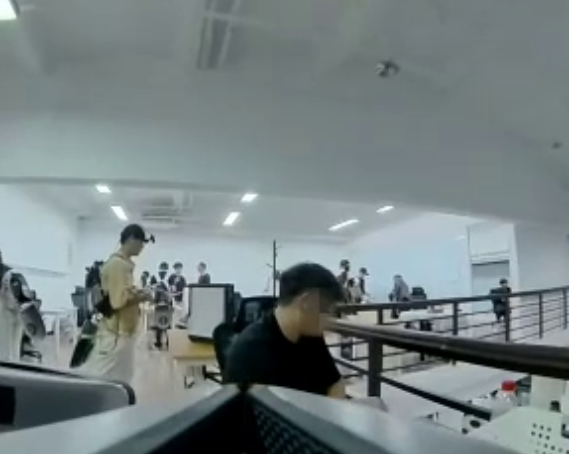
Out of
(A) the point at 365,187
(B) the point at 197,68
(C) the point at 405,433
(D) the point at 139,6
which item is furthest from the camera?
(A) the point at 365,187

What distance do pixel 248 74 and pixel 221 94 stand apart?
0.371 m

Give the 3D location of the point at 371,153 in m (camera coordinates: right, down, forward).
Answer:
(0.948, -0.793, 3.167)

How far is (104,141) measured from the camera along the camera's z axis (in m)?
2.330

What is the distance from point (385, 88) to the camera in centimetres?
325.9

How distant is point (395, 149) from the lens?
3257mm

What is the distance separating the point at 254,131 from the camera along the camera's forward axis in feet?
9.161

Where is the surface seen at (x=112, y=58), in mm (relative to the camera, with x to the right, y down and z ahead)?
(-1629, -1670, 2403)

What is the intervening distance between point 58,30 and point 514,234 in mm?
6344

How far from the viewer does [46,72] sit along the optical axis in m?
2.154

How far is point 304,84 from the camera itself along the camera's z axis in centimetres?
298.5

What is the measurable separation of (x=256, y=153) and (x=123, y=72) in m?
1.518

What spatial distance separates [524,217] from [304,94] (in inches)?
147.06

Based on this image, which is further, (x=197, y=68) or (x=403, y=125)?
(x=403, y=125)

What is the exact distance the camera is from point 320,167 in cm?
298.9

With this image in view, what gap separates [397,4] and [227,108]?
177.9 centimetres

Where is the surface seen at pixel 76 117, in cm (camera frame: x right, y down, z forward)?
(-186.9, -102.7, 225.8)

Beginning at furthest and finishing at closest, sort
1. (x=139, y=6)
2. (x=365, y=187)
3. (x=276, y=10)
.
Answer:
(x=365, y=187)
(x=276, y=10)
(x=139, y=6)

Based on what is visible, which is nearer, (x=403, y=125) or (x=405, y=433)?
(x=405, y=433)

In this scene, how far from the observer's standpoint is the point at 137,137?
2.436 metres

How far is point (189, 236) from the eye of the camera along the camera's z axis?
472.2cm

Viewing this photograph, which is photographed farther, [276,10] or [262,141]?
[262,141]

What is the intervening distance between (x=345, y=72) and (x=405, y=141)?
3.360ft
